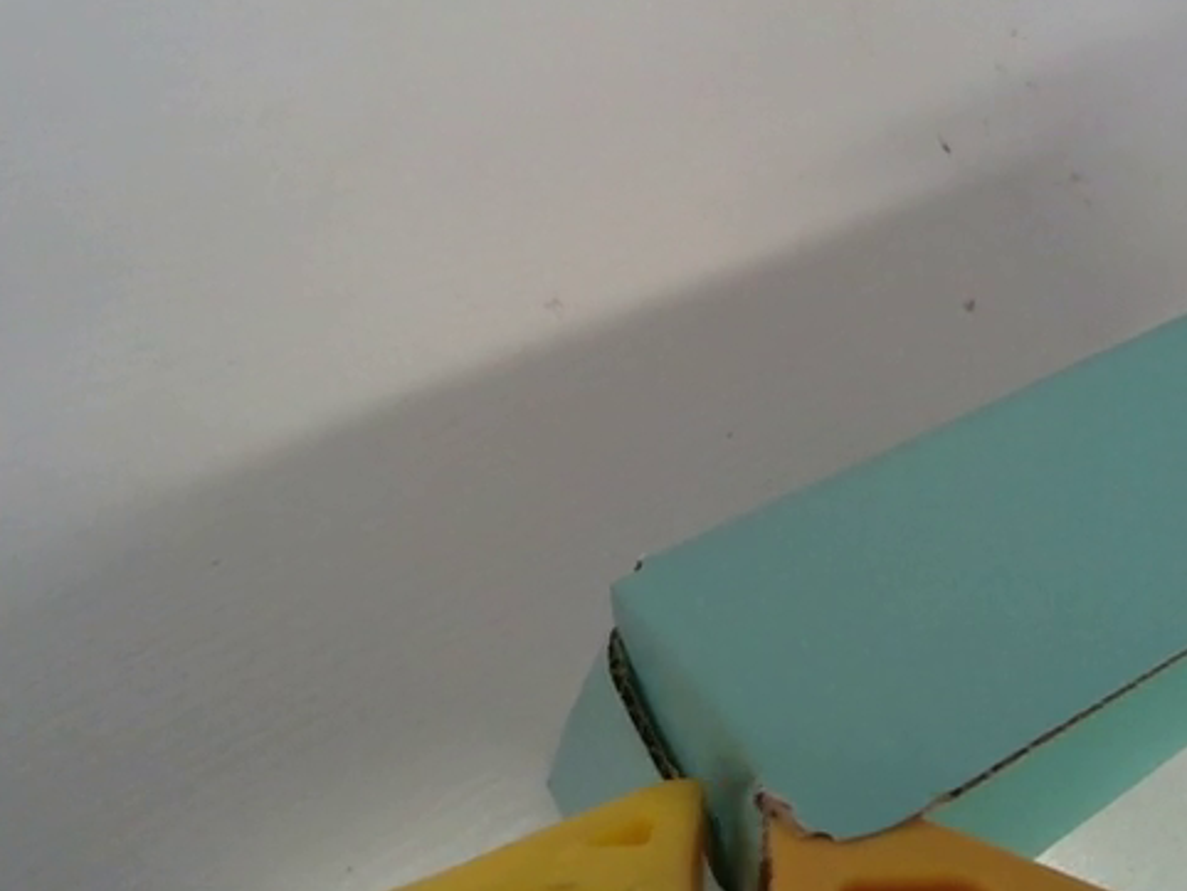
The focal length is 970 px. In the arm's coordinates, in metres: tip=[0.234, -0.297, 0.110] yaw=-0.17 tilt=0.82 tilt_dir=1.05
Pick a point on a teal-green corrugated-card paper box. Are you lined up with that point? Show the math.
Teal-green corrugated-card paper box: pixel (968, 633)
Spot straight below the gripper: (729, 830)
Gap right in the image ≈ 0.021 m
Gap up in the image ≈ 0.019 m
Image right, in the arm's axes = (cos(yaw), sin(yaw)) = (cos(-0.17), sin(-0.17)) = (0.986, -0.169)
Image up, in the arm's axes = (-sin(yaw), cos(yaw)) = (0.169, 0.986)
Move = gap right × image right + gap up × image up = 0.021 × (0.986, -0.169) + 0.019 × (0.169, 0.986) = (0.024, 0.015) m
Goal = tip + move = (0.234, -0.297) + (0.024, 0.015) = (0.258, -0.282) m
Length of the move = √(0.024² + 0.015²) = 0.028 m
Lined up (within 0.02 m)? 0.028 ≥ 0.02, so no
